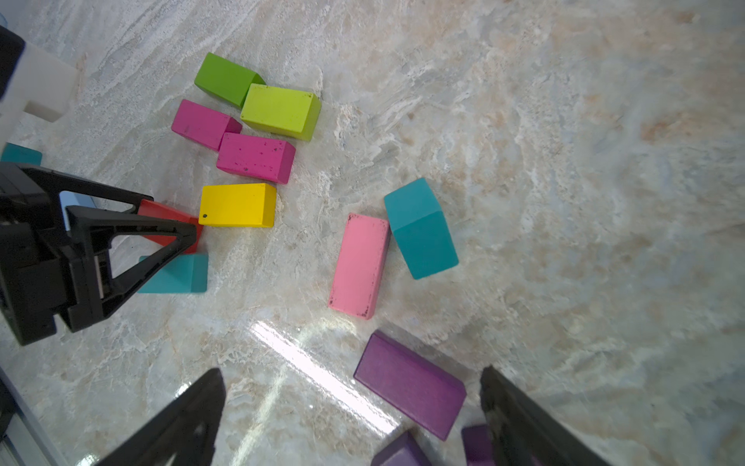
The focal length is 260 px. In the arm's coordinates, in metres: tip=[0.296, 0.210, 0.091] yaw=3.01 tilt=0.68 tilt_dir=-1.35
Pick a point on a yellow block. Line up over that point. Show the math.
Yellow block: at (234, 204)
Where the gripper would land: (387, 342)
Error right in the picture ≈ -0.118 m
Error up in the picture ≈ 0.087 m
Picture right, in the arm's axes = (cos(yaw), sin(yaw)) = (cos(3.01), sin(3.01)) = (-0.991, 0.131)
Picture up, in the arm's axes = (-sin(yaw), cos(yaw)) = (-0.131, -0.991)
Move = error right × picture right + error up × picture up = -0.118 × (-0.991, 0.131) + 0.087 × (-0.131, -0.991) = (0.106, -0.102) m
Target = tip + move = (0.296, 0.210) + (0.106, -0.102) = (0.402, 0.108) m
Length of the move = √(0.106² + (-0.102)²) = 0.147 m
Lined up to begin with (within 0.02 m)? 0.147 ≥ 0.02, so no
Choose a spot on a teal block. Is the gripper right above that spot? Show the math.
Teal block: at (420, 230)
Where the gripper would land: (387, 342)
Error right in the picture ≈ 0.022 m
Error up in the picture ≈ 0.061 m
Picture right, in the arm's axes = (cos(yaw), sin(yaw)) = (cos(3.01), sin(3.01)) = (-0.991, 0.131)
Picture up, in the arm's axes = (-sin(yaw), cos(yaw)) = (-0.131, -0.991)
Move = error right × picture right + error up × picture up = 0.022 × (-0.991, 0.131) + 0.061 × (-0.131, -0.991) = (-0.030, -0.058) m
Target = tip + move = (0.296, 0.210) + (-0.030, -0.058) = (0.266, 0.152) m
Length of the move = √((-0.030)² + (-0.058)²) = 0.065 m
Lined up (within 0.02 m)? 0.065 ≥ 0.02, so no
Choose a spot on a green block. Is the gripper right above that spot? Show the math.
Green block: at (223, 78)
Where the gripper would land: (387, 342)
Error right in the picture ≈ -0.137 m
Error up in the picture ≈ 0.191 m
Picture right, in the arm's axes = (cos(yaw), sin(yaw)) = (cos(3.01), sin(3.01)) = (-0.991, 0.131)
Picture up, in the arm's axes = (-sin(yaw), cos(yaw)) = (-0.131, -0.991)
Move = error right × picture right + error up × picture up = -0.137 × (-0.991, 0.131) + 0.191 × (-0.131, -0.991) = (0.111, -0.207) m
Target = tip + move = (0.296, 0.210) + (0.111, -0.207) = (0.407, 0.003) m
Length of the move = √(0.111² + (-0.207)²) = 0.235 m
Lined up (within 0.02 m)? 0.235 ≥ 0.02, so no
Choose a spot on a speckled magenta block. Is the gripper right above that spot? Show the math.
Speckled magenta block: at (260, 157)
Where the gripper would land: (387, 342)
Error right in the picture ≈ -0.097 m
Error up in the picture ≈ 0.120 m
Picture right, in the arm's axes = (cos(yaw), sin(yaw)) = (cos(3.01), sin(3.01)) = (-0.991, 0.131)
Picture up, in the arm's axes = (-sin(yaw), cos(yaw)) = (-0.131, -0.991)
Move = error right × picture right + error up × picture up = -0.097 × (-0.991, 0.131) + 0.120 × (-0.131, -0.991) = (0.080, -0.132) m
Target = tip + move = (0.296, 0.210) + (0.080, -0.132) = (0.376, 0.078) m
Length of the move = √(0.080² + (-0.132)²) = 0.154 m
Lined up (within 0.02 m)? 0.154 ≥ 0.02, so no
